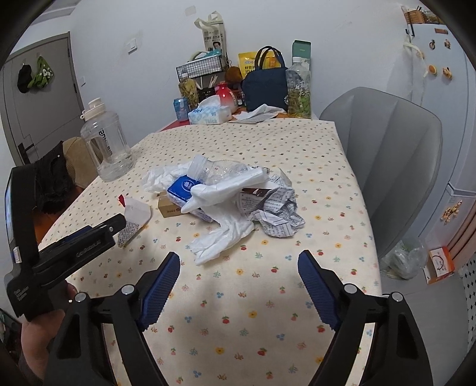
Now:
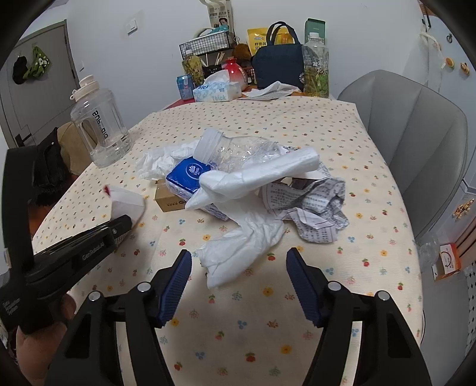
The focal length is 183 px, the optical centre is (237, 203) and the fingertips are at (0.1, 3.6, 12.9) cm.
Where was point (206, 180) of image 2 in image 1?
[194, 190]
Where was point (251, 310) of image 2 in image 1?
[227, 284]
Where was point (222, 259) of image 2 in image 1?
[206, 246]
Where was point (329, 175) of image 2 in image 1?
[281, 185]
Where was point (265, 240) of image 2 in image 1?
[235, 232]
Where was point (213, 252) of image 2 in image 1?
[200, 242]
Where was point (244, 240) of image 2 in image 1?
[221, 233]
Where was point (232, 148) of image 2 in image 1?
[213, 169]
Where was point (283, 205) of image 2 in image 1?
[251, 209]
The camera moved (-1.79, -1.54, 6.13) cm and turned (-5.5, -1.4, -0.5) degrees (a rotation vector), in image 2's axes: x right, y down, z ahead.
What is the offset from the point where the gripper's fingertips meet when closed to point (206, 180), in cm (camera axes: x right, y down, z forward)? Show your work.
Same point in image 1: (194, 190)
Lens distortion: small
With the camera's turn undone = (194, 190) rotated by (5.5, 1.4, 0.5) degrees = (198, 172)
Parallax in x = 198 - 206 = -8 px, too small to triangulate
Estimated depth ≈ 11.4 cm
Right of the camera = (x - centre x) · depth / focal length = (206 - 237) · 11.4 / 183 = -1.9 cm
Down from the camera = (y - centre y) · depth / focal length = (180 - 203) · 11.4 / 183 = -1.4 cm
Offset = (right, down, depth) - fingertips = (-1.9, -1.4, 11.4) - (0.1, 3.6, 12.9) = (-2.0, -5.0, -1.5) cm
Between the fingers? no
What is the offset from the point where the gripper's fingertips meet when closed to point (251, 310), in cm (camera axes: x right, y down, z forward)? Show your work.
Same point in image 1: (227, 284)
Lens distortion: too large to triangulate
Estimated depth ≈ 12.3 cm
Right of the camera ≈ 1.0 cm
Down from the camera ≈ 8.2 cm
Offset = (right, down, depth) - fingertips = (1.0, 8.2, 12.3) - (0.1, 3.6, 12.9) = (0.9, 4.6, -0.6) cm
Between the fingers? no
